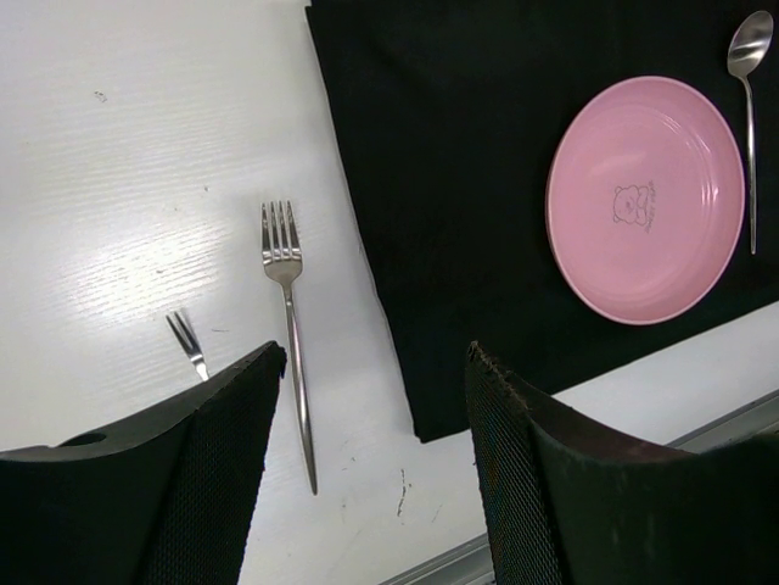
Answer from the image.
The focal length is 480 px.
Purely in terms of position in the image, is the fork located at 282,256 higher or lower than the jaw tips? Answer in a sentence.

In the image, the fork located at 282,256 appears higher than the jaw tips.

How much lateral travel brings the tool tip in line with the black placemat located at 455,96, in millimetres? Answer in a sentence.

Compared with the fingertips, the black placemat located at 455,96 sits off to the side by 53 mm right.

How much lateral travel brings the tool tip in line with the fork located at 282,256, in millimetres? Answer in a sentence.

Compared with the fingertips, the fork located at 282,256 sits off to the side by 71 mm left.

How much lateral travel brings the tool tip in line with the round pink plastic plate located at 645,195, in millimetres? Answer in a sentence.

Compared with the fingertips, the round pink plastic plate located at 645,195 sits off to the side by 227 mm right.

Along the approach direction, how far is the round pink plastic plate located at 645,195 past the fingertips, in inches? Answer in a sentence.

The round pink plastic plate located at 645,195 lies ahead of the gripper tips, along the gripper axis, by 9.9 in.

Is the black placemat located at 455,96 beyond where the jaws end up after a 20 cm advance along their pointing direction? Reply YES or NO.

YES.

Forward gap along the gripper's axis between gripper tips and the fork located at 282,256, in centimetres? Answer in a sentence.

In the pointing direction, the distance still to close between the jaws and the fork located at 282,256 is 15.5 cm.

